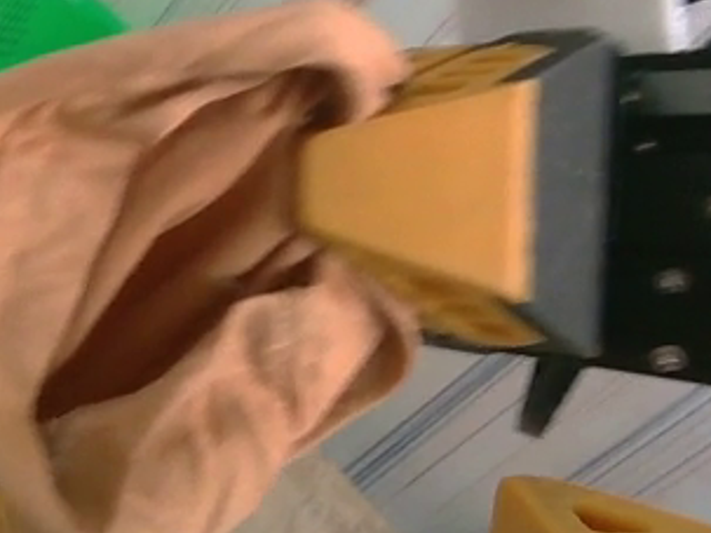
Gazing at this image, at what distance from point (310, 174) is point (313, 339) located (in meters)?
0.033

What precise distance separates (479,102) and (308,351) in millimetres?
51

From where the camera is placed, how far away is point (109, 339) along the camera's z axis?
15.3cm

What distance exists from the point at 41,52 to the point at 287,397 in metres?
0.731

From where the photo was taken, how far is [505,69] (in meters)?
0.158

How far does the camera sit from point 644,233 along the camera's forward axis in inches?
7.52

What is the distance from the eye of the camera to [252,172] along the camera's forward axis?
148 millimetres

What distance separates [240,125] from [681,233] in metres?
0.094

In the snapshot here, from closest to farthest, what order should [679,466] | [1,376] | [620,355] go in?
1. [1,376]
2. [620,355]
3. [679,466]

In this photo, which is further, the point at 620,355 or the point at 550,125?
the point at 620,355

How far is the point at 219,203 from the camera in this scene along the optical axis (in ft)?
0.491

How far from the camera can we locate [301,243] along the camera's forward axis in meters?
0.150

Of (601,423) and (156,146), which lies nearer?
(156,146)

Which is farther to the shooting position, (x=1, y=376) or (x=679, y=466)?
(x=679, y=466)

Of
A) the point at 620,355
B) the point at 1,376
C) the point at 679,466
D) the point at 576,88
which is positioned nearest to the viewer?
the point at 1,376

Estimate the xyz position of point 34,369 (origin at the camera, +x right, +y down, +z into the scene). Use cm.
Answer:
(-4.9, 1.6, 13.7)

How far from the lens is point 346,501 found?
75.4 centimetres

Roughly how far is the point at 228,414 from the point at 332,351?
0.022m

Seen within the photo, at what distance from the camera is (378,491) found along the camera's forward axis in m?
0.843

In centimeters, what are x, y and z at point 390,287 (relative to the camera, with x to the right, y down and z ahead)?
(0.6, 0.3, 15.8)

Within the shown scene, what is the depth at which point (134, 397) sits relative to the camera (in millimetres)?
145

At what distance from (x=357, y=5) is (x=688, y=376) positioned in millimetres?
607

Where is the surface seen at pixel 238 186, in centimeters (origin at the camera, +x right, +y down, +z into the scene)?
(-1.9, -1.3, 14.8)
